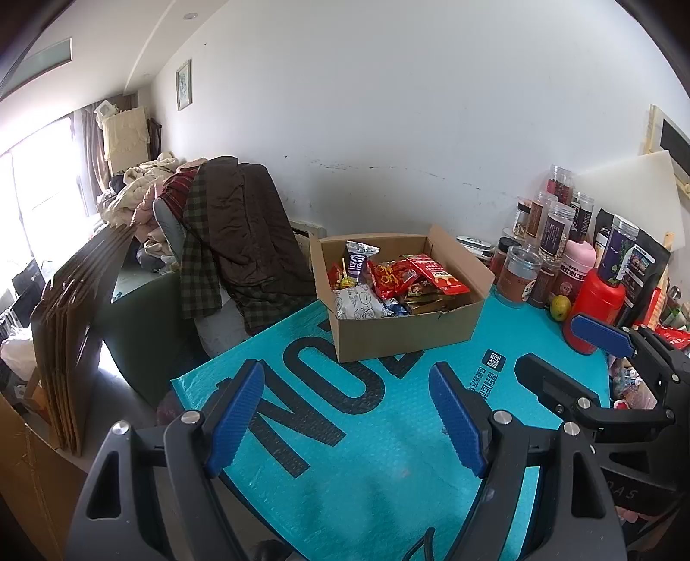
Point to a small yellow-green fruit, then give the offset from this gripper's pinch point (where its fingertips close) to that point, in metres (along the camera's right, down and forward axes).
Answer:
(559, 307), offset (0.459, -0.003, 0.293)

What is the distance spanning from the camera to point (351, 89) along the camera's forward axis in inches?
26.49

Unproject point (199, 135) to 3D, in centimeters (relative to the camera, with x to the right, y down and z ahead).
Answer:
(-96.7, -104.8, 135.7)

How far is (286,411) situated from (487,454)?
29.7 cm

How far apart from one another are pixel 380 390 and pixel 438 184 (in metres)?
0.595

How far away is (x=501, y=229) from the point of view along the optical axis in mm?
615

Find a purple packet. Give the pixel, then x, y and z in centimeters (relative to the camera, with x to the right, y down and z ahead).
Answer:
(358, 260), at (2.7, -5.9, 49.8)

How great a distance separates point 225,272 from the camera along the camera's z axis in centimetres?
79.0

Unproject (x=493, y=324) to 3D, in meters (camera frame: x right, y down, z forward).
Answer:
(0.285, 0.062, 0.445)

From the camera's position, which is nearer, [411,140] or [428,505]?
[428,505]

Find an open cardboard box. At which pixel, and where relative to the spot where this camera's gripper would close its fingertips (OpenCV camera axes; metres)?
[406,335], offset (0.088, 0.026, 0.235)

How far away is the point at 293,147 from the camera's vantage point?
94.7cm

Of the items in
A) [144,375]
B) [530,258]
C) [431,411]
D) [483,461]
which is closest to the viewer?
[483,461]

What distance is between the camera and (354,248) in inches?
20.38

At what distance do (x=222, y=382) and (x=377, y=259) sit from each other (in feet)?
1.258

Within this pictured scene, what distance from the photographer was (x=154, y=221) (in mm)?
1268

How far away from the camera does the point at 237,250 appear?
80.7 centimetres

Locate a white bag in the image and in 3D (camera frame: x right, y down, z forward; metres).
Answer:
(358, 301), at (0.024, 0.016, 0.435)

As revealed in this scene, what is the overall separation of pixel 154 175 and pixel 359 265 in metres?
1.894

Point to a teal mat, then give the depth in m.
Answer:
[367,475], 0.245 m

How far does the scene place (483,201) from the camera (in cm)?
61.4

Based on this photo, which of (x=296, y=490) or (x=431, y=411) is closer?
(x=296, y=490)

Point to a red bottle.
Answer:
(597, 306)
